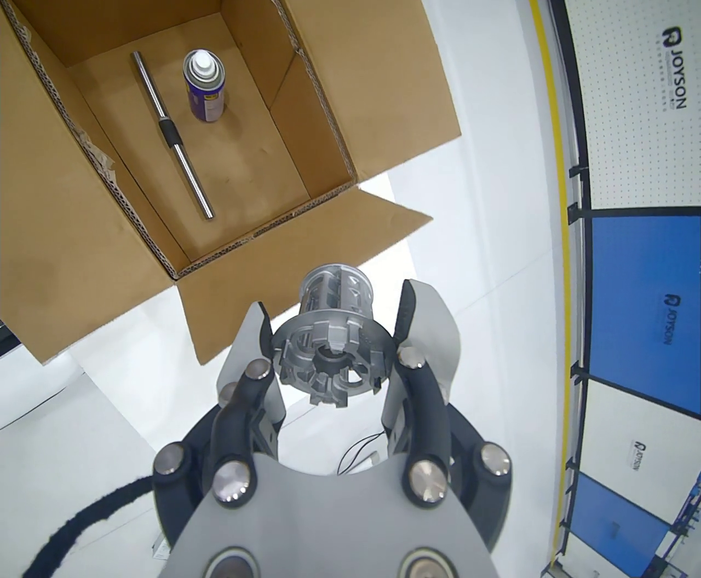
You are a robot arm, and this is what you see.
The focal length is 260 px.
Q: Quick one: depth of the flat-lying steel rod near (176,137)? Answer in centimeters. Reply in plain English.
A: The camera is separated from the flat-lying steel rod near (176,137) by 34.7 cm.
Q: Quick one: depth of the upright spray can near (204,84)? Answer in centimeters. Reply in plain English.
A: The camera is separated from the upright spray can near (204,84) by 28.2 cm.
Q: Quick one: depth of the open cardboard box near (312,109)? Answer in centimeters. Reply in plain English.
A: The camera is separated from the open cardboard box near (312,109) by 31.0 cm.
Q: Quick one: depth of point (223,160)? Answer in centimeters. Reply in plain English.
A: The camera is separated from point (223,160) by 38.9 cm.
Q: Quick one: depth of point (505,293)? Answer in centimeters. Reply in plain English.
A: The camera is separated from point (505,293) by 172.1 cm.
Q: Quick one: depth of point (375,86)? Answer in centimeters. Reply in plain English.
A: The camera is separated from point (375,86) by 27.3 cm.
